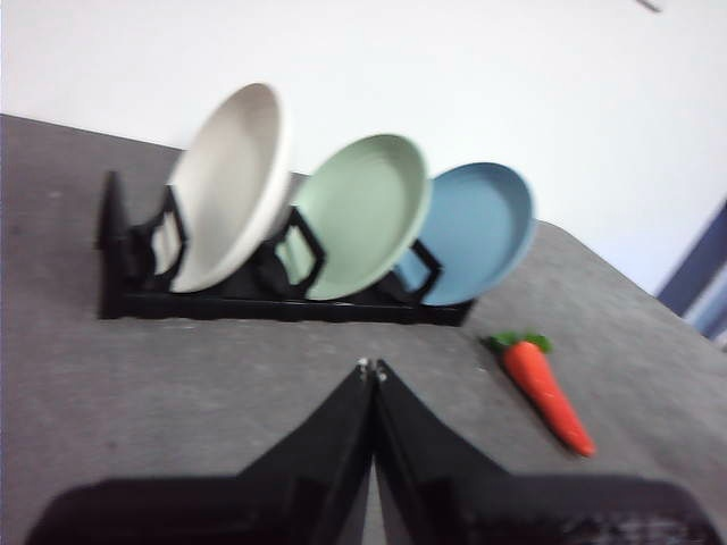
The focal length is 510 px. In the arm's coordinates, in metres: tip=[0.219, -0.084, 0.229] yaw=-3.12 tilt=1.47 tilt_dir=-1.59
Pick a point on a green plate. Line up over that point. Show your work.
Green plate: pixel (358, 215)
Where the gripper would land: below the picture
Gap right in the picture: about 0.026 m
Gap up in the picture: about 0.425 m
Picture right, in the arm's axes = (cos(yaw), sin(yaw)) = (cos(-3.12), sin(-3.12)) = (-1.000, -0.022)
Picture up, in the arm's axes = (-sin(yaw), cos(yaw)) = (0.022, -1.000)
Move = gap right * picture right + gap up * picture up = 0.026 * (-1.000, -0.022) + 0.425 * (0.022, -1.000) = (-0.017, -0.426) m
Goal = tip + move = (0.219, -0.084) + (-0.017, -0.426) = (0.202, -0.510) m
Length of the move = sqrt((-0.017)^2 + (-0.426)^2) = 0.426 m
Lined up to begin with (within 0.02 m)? 0.426 >= 0.02, so no
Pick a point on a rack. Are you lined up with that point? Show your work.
Rack: pixel (285, 304)
Where the gripper would land: below the picture
Gap right in the picture: about -0.018 m
Gap up in the picture: about 0.331 m
Picture right, in the arm's axes = (cos(yaw), sin(yaw)) = (cos(-3.12), sin(-3.12)) = (-1.000, -0.022)
Picture up, in the arm's axes = (-sin(yaw), cos(yaw)) = (0.022, -1.000)
Move = gap right * picture right + gap up * picture up = -0.018 * (-1.000, -0.022) + 0.331 * (0.022, -1.000) = (0.025, -0.331) m
Goal = tip + move = (0.219, -0.084) + (0.025, -0.331) = (0.244, -0.415) m
Length of the move = sqrt(0.025^2 + (-0.331)^2) = 0.332 m
Lined up (within 0.02 m)? 0.332 >= 0.02, so no
